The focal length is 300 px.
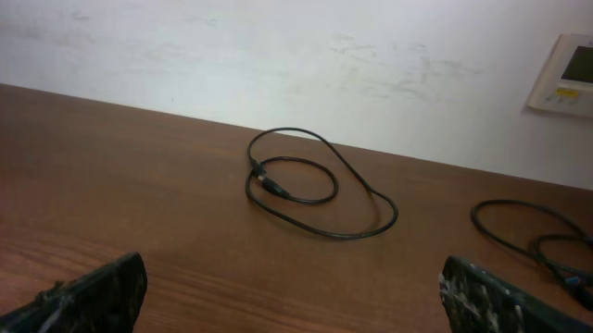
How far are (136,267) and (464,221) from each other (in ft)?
1.521

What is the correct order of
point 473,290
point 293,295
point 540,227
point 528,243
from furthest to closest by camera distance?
point 540,227 > point 528,243 > point 293,295 > point 473,290

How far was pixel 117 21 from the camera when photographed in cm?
58.5

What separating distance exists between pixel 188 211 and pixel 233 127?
11.38 inches

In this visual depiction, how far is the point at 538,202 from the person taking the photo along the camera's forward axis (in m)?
0.519

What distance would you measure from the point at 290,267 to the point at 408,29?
0.440m

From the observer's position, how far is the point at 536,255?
383 millimetres

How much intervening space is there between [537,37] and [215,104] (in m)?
0.586

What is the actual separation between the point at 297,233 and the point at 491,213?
32.1cm

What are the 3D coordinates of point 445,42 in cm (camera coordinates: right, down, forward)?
(25.9, -21.1, 51.1)

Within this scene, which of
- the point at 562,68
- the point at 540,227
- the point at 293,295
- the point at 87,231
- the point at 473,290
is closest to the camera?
the point at 473,290

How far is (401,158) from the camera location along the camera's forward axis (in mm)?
605

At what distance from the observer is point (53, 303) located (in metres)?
0.062

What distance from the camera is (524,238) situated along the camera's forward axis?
42.2 cm

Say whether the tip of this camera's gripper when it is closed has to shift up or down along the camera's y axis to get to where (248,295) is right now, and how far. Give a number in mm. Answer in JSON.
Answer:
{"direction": "down", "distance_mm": 90}

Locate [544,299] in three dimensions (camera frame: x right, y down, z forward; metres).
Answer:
(0.276, 0.148, 0.329)

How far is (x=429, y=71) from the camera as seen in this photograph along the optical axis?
1.758 ft

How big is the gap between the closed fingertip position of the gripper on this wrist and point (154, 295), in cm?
23.7

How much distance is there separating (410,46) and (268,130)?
1.018 feet

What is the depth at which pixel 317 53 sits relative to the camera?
553mm

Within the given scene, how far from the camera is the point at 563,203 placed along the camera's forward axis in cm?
52.6

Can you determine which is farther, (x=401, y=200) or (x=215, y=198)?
(x=401, y=200)

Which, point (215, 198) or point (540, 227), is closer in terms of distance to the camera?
point (215, 198)

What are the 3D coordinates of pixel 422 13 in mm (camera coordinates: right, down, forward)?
(214, -254, 497)

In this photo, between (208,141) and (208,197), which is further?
(208,141)

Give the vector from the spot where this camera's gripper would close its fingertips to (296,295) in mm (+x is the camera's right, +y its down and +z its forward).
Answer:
(2, 93, 200)

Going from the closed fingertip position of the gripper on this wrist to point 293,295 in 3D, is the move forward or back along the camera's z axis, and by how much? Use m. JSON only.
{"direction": "forward", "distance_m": 0.199}
